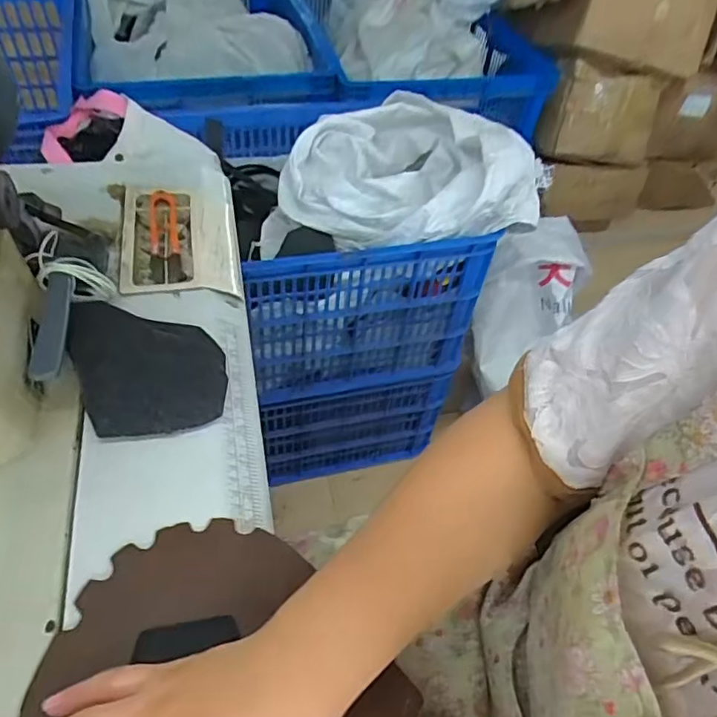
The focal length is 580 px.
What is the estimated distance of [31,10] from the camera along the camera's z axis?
132.6cm

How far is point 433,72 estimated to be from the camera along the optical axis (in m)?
1.388

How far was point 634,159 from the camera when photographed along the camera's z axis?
1585 millimetres

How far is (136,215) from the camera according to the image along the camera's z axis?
559 mm

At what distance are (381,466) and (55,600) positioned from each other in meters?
0.839

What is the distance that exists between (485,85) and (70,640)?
4.718ft

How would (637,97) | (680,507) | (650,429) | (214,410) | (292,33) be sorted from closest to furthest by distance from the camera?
1. (680,507)
2. (650,429)
3. (214,410)
4. (292,33)
5. (637,97)

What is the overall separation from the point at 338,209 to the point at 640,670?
0.677m

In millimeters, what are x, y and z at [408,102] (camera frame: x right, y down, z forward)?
(75, -386, 880)

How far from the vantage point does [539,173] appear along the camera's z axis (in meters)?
0.822

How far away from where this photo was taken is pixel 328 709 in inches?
11.11

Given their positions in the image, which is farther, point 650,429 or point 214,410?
point 214,410

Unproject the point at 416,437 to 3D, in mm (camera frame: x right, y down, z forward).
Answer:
(115, 156, 1153)

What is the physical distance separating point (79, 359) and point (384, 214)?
19.04 inches

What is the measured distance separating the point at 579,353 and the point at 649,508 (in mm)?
91

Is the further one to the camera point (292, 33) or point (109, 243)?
point (292, 33)

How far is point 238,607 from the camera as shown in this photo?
343mm

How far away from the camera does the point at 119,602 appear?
336mm

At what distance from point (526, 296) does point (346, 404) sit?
1.252 ft

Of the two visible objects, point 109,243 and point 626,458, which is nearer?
point 626,458

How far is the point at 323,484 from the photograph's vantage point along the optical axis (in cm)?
110.3

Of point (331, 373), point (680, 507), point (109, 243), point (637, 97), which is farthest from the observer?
point (637, 97)

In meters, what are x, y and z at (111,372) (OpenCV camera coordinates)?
(-0.179, 0.010, 0.423)
